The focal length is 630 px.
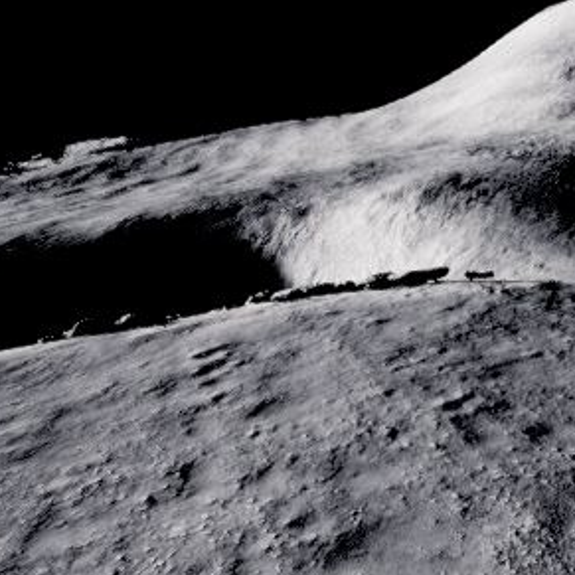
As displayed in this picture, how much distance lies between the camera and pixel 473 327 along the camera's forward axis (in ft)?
49.0

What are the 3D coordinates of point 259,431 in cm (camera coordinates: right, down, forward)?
(-49, 236, 1010)

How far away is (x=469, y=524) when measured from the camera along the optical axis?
7435mm

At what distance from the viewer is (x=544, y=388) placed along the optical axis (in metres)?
11.2

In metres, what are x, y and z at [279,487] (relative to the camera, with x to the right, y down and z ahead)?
(-0.14, 2.70, 8.38)

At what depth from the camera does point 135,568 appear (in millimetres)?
6803

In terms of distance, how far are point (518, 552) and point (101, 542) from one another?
4655mm

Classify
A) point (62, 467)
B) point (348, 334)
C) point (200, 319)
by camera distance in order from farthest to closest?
point (200, 319), point (348, 334), point (62, 467)

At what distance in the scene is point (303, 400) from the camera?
11233 millimetres

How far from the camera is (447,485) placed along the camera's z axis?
326 inches

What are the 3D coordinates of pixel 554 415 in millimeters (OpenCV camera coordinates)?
(3810, 1973, 10169)

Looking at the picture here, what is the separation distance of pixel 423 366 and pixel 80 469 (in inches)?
262

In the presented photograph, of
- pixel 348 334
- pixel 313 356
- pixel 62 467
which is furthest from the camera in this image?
pixel 348 334

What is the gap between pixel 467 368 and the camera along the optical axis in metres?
12.3

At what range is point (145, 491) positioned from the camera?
849cm

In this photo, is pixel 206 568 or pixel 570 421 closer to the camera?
pixel 206 568

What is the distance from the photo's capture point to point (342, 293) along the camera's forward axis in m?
21.8

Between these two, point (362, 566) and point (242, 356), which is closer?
point (362, 566)

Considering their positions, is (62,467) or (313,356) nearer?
(62,467)

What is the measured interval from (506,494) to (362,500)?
65.3 inches

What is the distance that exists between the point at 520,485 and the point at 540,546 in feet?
4.09

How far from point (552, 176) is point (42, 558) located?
8576cm

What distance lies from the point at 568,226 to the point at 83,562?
72.0 m
